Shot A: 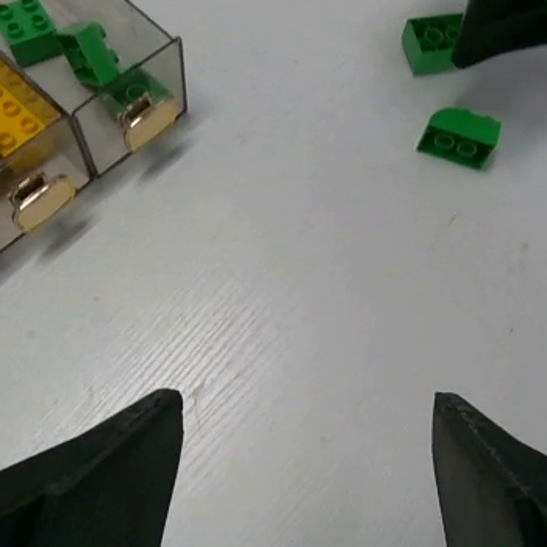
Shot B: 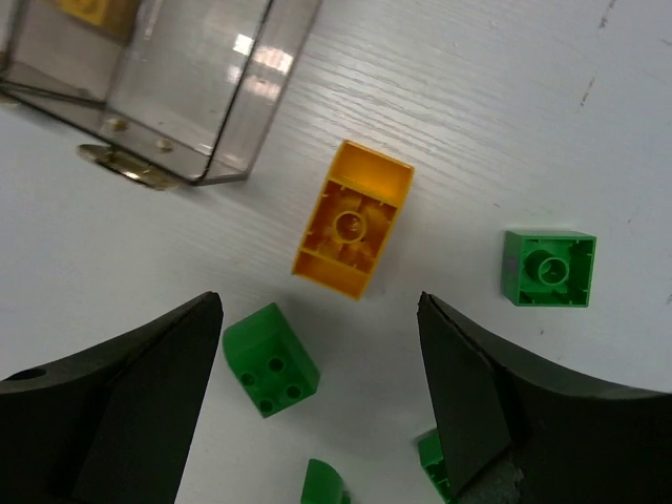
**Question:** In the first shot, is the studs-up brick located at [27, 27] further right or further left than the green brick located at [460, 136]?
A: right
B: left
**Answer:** B: left

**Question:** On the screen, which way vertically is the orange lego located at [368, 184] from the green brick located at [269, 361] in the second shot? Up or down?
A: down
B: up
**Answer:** B: up

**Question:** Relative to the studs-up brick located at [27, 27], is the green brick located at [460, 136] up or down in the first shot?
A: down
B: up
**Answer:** A: down

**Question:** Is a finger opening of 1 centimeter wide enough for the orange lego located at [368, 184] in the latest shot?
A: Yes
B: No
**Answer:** B: No

